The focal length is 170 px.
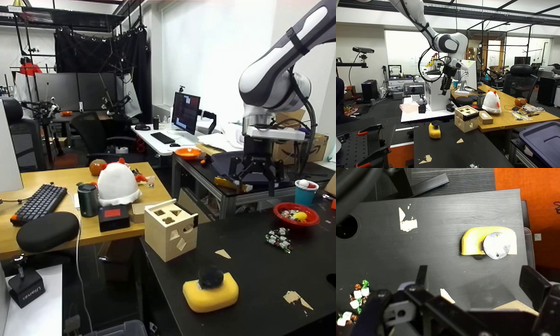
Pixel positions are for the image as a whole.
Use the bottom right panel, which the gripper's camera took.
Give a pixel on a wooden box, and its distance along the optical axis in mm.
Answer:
(516, 305), 502 mm

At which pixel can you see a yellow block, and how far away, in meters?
(473, 237), 0.481 meters

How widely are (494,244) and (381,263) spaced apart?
322mm

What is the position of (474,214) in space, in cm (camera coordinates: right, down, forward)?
(8.1, -11.2, 51.8)

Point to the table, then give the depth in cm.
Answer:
[437, 249], 50.7 cm

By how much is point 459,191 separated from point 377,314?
1362 mm

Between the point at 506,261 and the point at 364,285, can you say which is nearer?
the point at 364,285

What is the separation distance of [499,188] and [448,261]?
1.10 meters

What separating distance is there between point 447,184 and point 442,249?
3.180ft

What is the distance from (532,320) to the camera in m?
0.09

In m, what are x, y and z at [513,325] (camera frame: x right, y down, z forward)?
(0.032, 0.037, 0.086)

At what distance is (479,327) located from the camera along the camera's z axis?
0.240 feet

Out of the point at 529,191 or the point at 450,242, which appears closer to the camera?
the point at 450,242

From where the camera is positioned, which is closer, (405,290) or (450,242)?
(405,290)

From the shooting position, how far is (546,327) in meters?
0.07

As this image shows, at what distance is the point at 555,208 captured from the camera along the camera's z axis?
143.0cm

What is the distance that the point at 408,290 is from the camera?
111mm

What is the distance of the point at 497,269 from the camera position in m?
0.53

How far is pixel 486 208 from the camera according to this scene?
0.52 m

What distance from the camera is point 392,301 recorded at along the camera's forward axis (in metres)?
0.11
